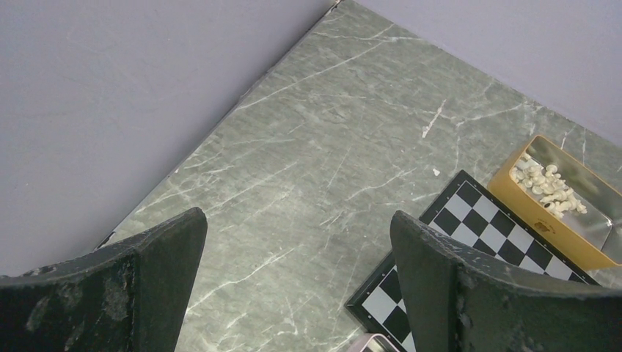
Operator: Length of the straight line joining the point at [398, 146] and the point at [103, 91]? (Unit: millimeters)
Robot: Looks like 408mm.
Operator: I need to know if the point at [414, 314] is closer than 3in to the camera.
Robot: Nope
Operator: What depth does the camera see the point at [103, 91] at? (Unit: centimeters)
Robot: Somewhere near 30.9cm.
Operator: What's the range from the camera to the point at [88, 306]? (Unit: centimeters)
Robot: 7.0cm or so.
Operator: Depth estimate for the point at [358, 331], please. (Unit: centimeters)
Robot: The camera is 39.3cm from the point at [358, 331].
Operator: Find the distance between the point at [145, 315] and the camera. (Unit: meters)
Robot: Around 0.095m.
